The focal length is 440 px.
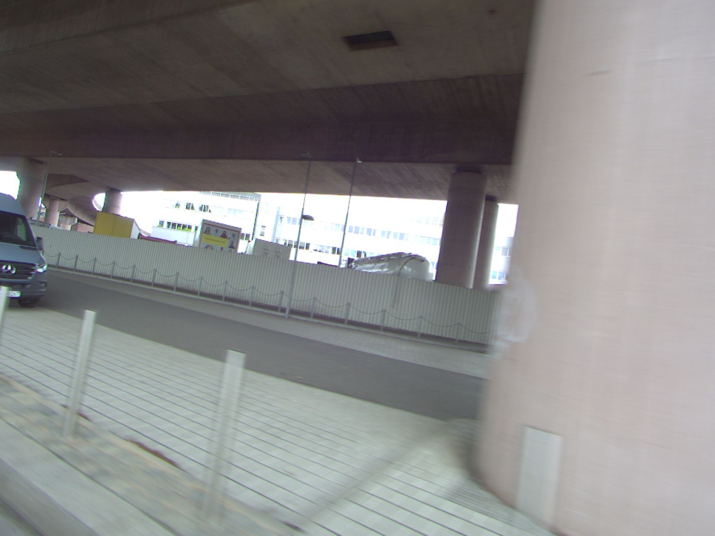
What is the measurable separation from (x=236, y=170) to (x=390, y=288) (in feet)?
57.9

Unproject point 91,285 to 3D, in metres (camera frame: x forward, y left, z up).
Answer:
(18.83, 11.76, -0.75)

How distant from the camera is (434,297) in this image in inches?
871

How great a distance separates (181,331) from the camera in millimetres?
9740

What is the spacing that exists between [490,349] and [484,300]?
11.5 feet

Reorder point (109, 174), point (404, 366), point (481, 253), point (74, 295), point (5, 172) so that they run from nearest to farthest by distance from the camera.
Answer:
point (404, 366) < point (74, 295) < point (481, 253) < point (109, 174) < point (5, 172)

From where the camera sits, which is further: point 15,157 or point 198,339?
point 15,157

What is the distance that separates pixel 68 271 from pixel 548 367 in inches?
1060

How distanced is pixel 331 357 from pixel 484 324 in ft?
47.2

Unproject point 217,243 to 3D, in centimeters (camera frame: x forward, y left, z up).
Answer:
(2805, 901, 152)

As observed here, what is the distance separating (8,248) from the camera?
896 cm

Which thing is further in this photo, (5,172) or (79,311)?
(5,172)

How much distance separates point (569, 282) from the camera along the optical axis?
3141mm

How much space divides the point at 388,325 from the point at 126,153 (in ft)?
92.1

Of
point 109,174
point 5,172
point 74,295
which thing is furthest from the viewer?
point 5,172

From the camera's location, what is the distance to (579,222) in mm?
3169

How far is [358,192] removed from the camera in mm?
33216

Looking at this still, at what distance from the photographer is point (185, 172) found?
36761mm

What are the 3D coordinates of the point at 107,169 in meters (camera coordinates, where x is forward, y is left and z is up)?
(41.28, 24.06, 9.15)

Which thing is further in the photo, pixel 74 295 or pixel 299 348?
pixel 74 295

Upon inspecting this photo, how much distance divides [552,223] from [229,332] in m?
9.03

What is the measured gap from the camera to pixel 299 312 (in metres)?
22.7

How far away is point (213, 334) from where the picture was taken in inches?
396
